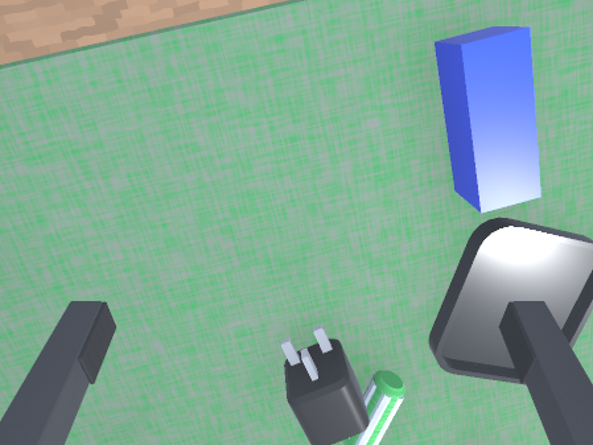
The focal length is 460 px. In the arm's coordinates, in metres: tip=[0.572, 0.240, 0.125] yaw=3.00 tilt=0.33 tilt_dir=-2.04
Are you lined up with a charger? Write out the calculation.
Charger: at (324, 391)
Going straight down, the gripper lands at: (279, 156)
Offset right in the picture ≈ 0.022 m
Offset up in the picture ≈ -0.130 m
Picture right, in the arm's axes = (cos(yaw), sin(yaw)) = (cos(3.00), sin(3.00)) = (-0.990, 0.141)
Picture up, in the arm's axes = (-sin(yaw), cos(yaw)) = (-0.141, -0.990)
Move = offset right × picture right + offset up × picture up = 0.022 × (-0.990, 0.141) + (-0.130) × (-0.141, -0.990) = (-0.003, 0.132) m
New position = tip + move = (0.572, 0.240) + (-0.003, 0.132) = (0.569, 0.372) m
Length of the move = √((-0.003)² + 0.132²) = 0.132 m
Lined up (within 0.02 m)? 0.132 ≥ 0.02, so no
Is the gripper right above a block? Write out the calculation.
Block: at (490, 115)
Going straight down, the gripper lands at: (279, 156)
Offset right in the picture ≈ 0.105 m
Offset up in the picture ≈ 0.028 m
Picture right, in the arm's axes = (cos(yaw), sin(yaw)) = (cos(3.00), sin(3.00)) = (-0.990, 0.141)
Picture up, in the arm's axes = (-sin(yaw), cos(yaw)) = (-0.141, -0.990)
Move = offset right × picture right + offset up × picture up = 0.105 × (-0.990, 0.141) + 0.028 × (-0.141, -0.990) = (-0.108, -0.013) m
New position = tip + move = (0.572, 0.240) + (-0.108, -0.013) = (0.464, 0.227) m
Length of the move = √((-0.108)² + (-0.013)²) = 0.109 m
Lined up (within 0.02 m)? 0.109 ≥ 0.02, so no
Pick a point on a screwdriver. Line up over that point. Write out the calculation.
Screwdriver: at (381, 412)
Going straight down, the gripper lands at: (279, 156)
Offset right in the picture ≈ 0.063 m
Offset up in the picture ≈ -0.170 m
Picture right, in the arm's axes = (cos(yaw), sin(yaw)) = (cos(3.00), sin(3.00)) = (-0.990, 0.141)
Picture up, in the arm's axes = (-sin(yaw), cos(yaw)) = (-0.141, -0.990)
Move = offset right × picture right + offset up × picture up = 0.063 × (-0.990, 0.141) + (-0.170) × (-0.141, -0.990) = (-0.038, 0.177) m
New position = tip + move = (0.572, 0.240) + (-0.038, 0.177) = (0.534, 0.417) m
Length of the move = √((-0.038)² + 0.177²) = 0.181 m
Lined up before moving (within 0.02 m)? 0.181 ≥ 0.02, so no
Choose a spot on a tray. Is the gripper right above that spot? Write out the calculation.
Tray: at (514, 279)
Going straight down, the gripper lands at: (279, 156)
Offset right in the picture ≈ 0.154 m
Offset up in the picture ≈ -0.088 m
Picture right, in the arm's axes = (cos(yaw), sin(yaw)) = (cos(3.00), sin(3.00)) = (-0.990, 0.141)
Picture up, in the arm's axes = (-sin(yaw), cos(yaw)) = (-0.141, -0.990)
Move = offset right × picture right + offset up × picture up = 0.154 × (-0.990, 0.141) + (-0.088) × (-0.141, -0.990) = (-0.140, 0.109) m
New position = tip + move = (0.572, 0.240) + (-0.140, 0.109) = (0.432, 0.349) m
Length of the move = √((-0.140)² + 0.109²) = 0.177 m
Lined up (within 0.02 m)? 0.177 ≥ 0.02, so no
